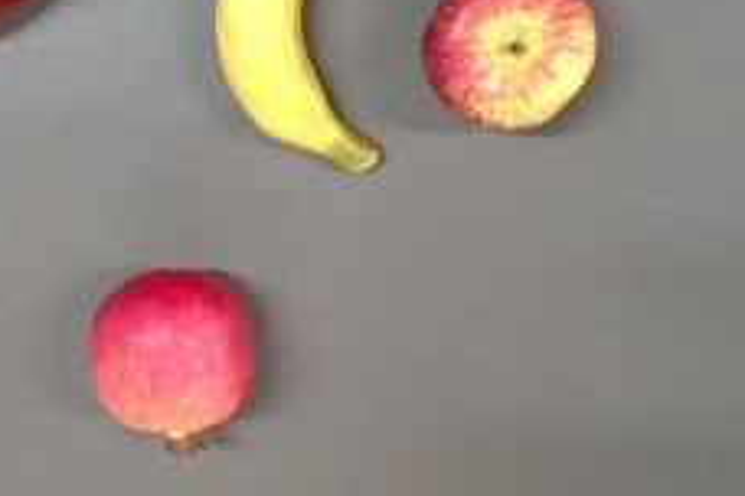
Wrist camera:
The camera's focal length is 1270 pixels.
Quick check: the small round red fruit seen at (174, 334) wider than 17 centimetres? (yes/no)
No
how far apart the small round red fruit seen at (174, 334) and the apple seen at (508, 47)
About 19.0 centimetres
